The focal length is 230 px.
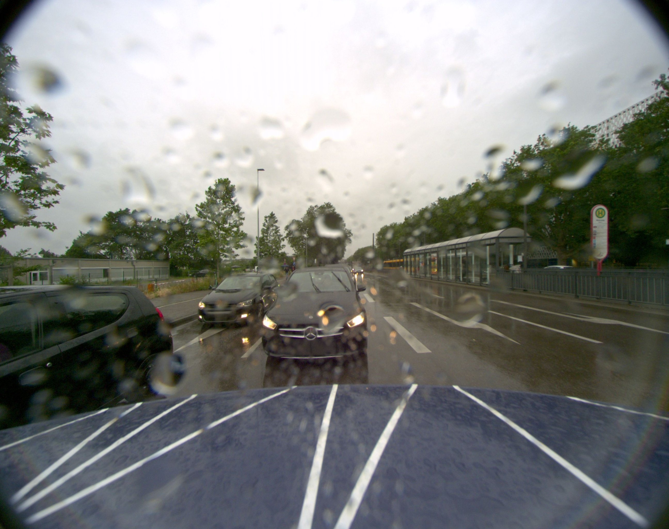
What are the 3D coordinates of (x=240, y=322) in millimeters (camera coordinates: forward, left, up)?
(6078, 2474, -1430)

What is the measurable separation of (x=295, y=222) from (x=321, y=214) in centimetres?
763

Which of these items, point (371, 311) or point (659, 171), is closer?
point (371, 311)

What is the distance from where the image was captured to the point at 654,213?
90.4 feet

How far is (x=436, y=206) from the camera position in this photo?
65.4 m

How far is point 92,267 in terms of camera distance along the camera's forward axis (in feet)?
124

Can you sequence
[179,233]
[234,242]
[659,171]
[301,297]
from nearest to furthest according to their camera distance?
1. [301,297]
2. [234,242]
3. [659,171]
4. [179,233]

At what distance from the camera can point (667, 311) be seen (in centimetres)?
592

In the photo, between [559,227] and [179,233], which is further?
[179,233]

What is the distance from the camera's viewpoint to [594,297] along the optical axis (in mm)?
7614

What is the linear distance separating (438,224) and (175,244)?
6008 cm

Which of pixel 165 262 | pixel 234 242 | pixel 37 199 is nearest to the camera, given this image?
pixel 37 199

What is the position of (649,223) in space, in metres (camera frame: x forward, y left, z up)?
(28.28, -37.79, 5.20)

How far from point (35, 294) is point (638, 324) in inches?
1194

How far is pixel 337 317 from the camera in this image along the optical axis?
12.1 feet

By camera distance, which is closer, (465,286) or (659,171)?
(465,286)

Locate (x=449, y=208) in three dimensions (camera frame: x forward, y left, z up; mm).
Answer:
(50865, -24553, 12768)

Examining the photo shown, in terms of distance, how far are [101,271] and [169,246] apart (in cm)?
1922

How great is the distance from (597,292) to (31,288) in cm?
3079

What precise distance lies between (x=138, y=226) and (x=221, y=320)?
6654 cm

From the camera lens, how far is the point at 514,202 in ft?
113

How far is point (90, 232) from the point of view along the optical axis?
56639mm

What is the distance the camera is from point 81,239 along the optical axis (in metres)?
55.4
